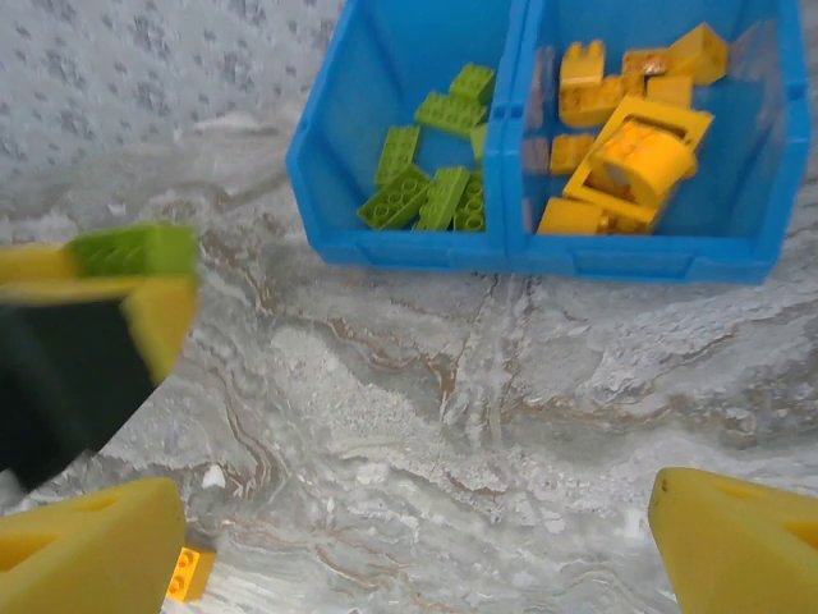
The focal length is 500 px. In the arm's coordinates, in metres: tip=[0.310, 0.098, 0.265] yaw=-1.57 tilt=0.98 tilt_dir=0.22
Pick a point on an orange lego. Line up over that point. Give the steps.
Orange lego: pixel (699, 54)
Spot straight below the gripper: (547, 550)
Offset right in the image ≈ 0.167 m
Offset up in the image ≈ 0.333 m
Image right, in the arm's axes = (cos(yaw), sin(yaw)) = (cos(-1.57), sin(-1.57)) = (0.001, -1.000)
Image up, in the arm's axes = (-sin(yaw), cos(yaw)) = (1.000, 0.001)
Move = offset right * image right + offset up * image up = 0.167 * (0.001, -1.000) + 0.333 * (1.000, 0.001) = (0.333, -0.167) m
Target = tip + move = (0.310, 0.098) + (0.333, -0.167) = (0.643, -0.069) m
Distance to move = sqrt(0.333^2 + (-0.167)^2) = 0.373 m
Already lined up (within 0.02 m)? 0.373 >= 0.02, so no
